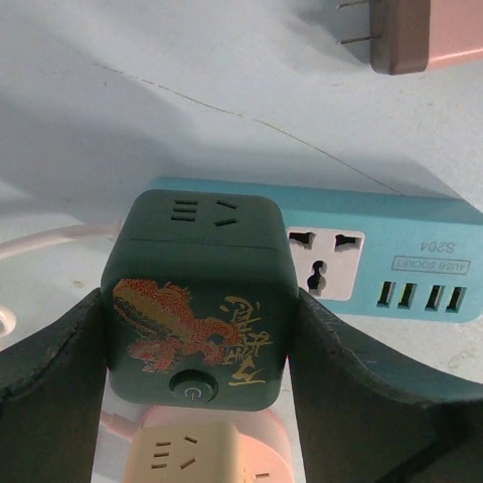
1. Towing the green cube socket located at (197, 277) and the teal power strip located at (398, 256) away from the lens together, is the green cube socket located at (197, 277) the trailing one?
yes
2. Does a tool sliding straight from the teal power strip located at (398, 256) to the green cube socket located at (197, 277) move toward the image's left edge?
yes
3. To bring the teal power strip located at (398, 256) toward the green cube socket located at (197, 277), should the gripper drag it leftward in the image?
yes
